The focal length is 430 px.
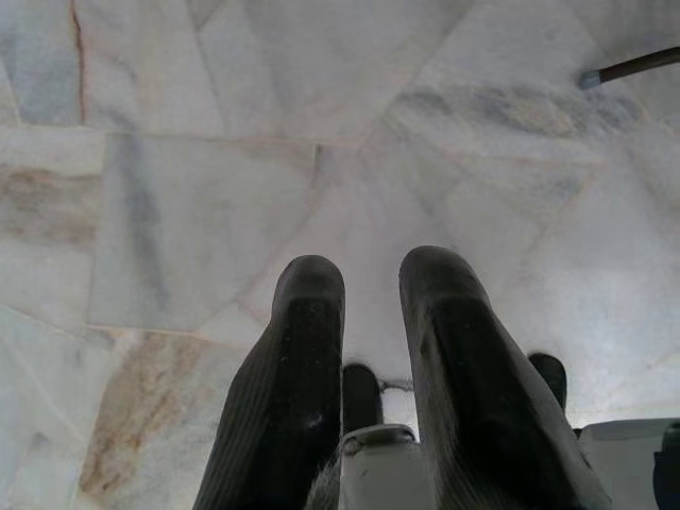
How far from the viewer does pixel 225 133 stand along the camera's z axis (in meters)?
0.69

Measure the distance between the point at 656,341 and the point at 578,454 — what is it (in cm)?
74.5

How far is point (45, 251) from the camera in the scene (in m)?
0.68

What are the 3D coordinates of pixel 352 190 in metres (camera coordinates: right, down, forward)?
(0.009, -0.107, 0.675)

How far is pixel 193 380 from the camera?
2.157 ft

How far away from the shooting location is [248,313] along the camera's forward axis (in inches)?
26.14

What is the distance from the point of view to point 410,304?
88 millimetres

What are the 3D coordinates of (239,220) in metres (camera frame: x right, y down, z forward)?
(-0.170, -0.061, 0.676)

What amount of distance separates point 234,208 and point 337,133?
204 mm

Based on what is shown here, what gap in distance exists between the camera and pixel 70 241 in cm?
68.2

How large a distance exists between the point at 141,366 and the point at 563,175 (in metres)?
0.72

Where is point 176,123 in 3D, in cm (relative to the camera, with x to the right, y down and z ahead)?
(-27.8, -22.2, 69.4)

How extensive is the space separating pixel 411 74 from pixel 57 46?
23.55 inches

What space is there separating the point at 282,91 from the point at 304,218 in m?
0.21

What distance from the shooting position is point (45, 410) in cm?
65.9

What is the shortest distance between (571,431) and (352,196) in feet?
2.05

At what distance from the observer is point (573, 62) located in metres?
0.68

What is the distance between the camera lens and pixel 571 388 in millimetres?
651
